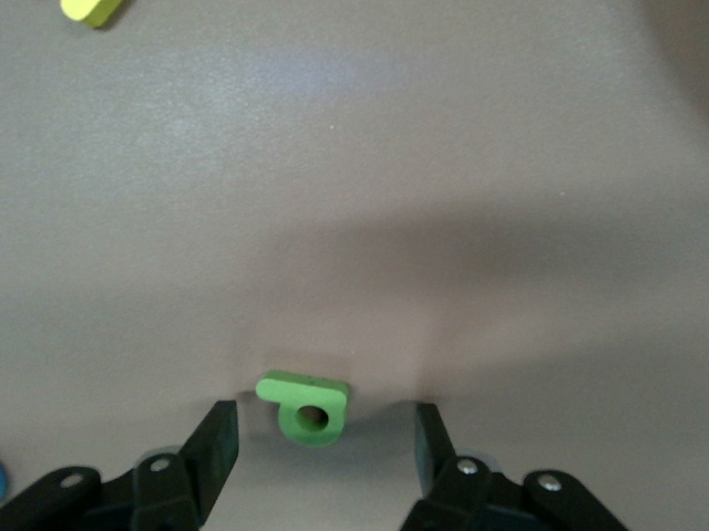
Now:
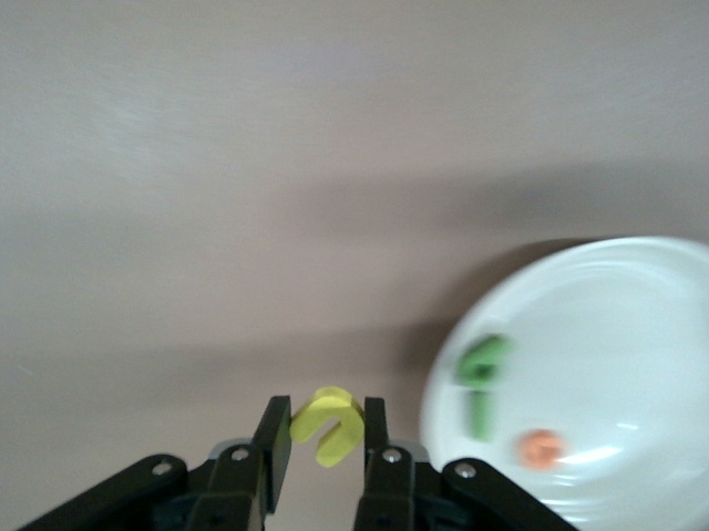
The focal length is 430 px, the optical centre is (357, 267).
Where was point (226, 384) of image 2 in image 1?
out of view
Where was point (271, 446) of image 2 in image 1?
on the gripper
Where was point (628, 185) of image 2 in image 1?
out of view
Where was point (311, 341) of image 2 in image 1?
out of view
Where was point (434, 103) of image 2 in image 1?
out of view
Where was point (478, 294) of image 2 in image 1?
out of view
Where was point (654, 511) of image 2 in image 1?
out of view
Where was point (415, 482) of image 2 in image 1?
on the gripper
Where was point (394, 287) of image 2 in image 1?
out of view
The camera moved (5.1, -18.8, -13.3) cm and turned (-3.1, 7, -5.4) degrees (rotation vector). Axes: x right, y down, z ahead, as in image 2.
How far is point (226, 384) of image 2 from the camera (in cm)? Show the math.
Match in image 1: out of view, so can't triangulate
Depth ≈ 24.9 cm
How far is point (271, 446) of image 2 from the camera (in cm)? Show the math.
Match in image 1: it moves with the camera, so can't triangulate
Depth ≈ 12.3 cm
